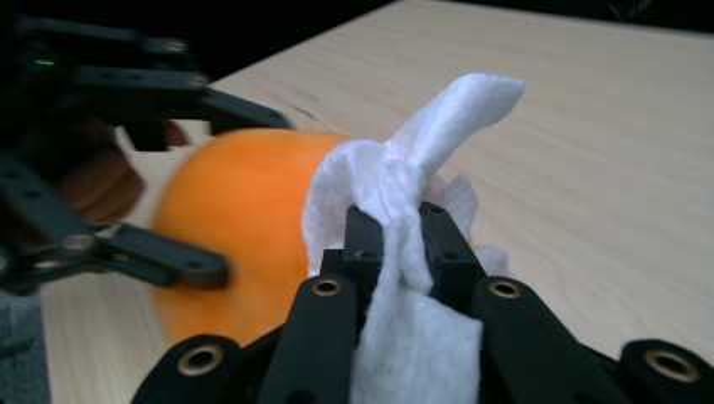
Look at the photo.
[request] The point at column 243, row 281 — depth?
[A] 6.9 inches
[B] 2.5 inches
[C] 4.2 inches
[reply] [C] 4.2 inches
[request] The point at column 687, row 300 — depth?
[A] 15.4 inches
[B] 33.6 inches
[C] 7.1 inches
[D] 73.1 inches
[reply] [C] 7.1 inches
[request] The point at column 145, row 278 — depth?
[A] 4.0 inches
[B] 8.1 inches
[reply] [A] 4.0 inches
